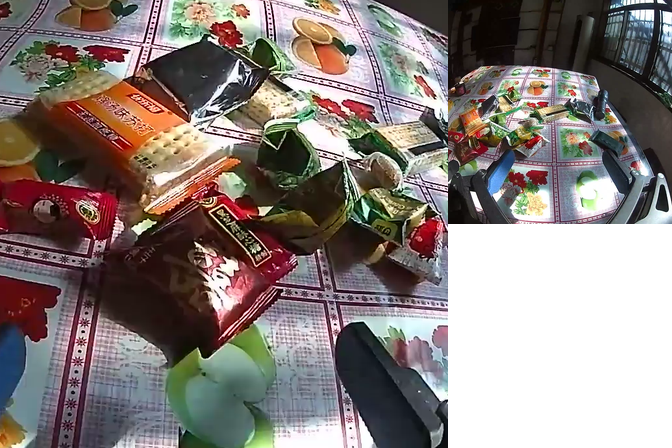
How far back from the lens is the small red packet located at (47, 210) in mm?
Answer: Approximately 175 millimetres
closer to camera: the black foil packet located at (208, 79) or the orange cracker pack located at (136, 137)?
Answer: The orange cracker pack
Which is nearer in depth, the point at (337, 378) or the flowered tablecloth located at (117, 424)?
Answer: The flowered tablecloth located at (117, 424)
Work out how far the point at (357, 249) is from the camera's viewpoint. [mm]
Answer: Approximately 243 millimetres
The dark red bag located at (208, 282) is less than 300 millimetres from camera, true? Reply YES or NO.
Answer: YES
The point at (298, 244): how much farther than the point at (353, 422) in mm?
Answer: Approximately 55 millimetres
